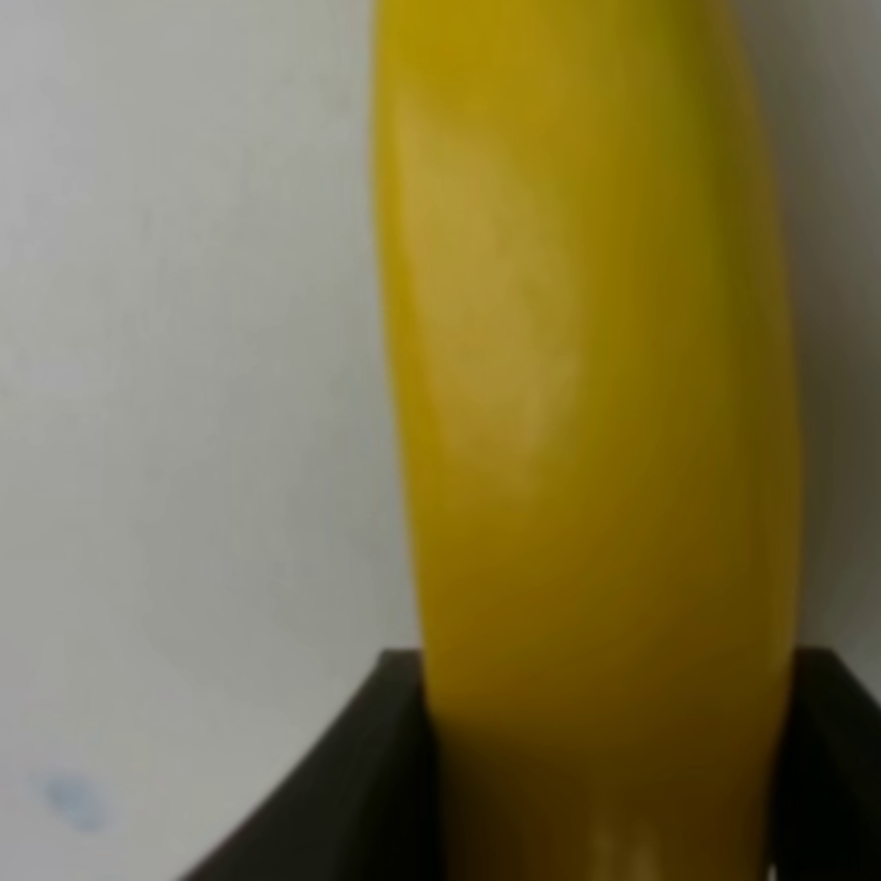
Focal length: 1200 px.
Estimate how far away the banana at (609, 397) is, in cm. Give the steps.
Real size ~ 3.1 cm
Opposite edges: (399, 416), (795, 382)
Size in the image = sqrt((795 - 399)**2 + (416 - 382)**2) = 397 px
Distance from the camera = focal length * real size / size in the image = 1200 * 3.1 / 397 = 9.4 cm
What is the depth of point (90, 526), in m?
0.133
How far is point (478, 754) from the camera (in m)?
0.098
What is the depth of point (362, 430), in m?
0.126
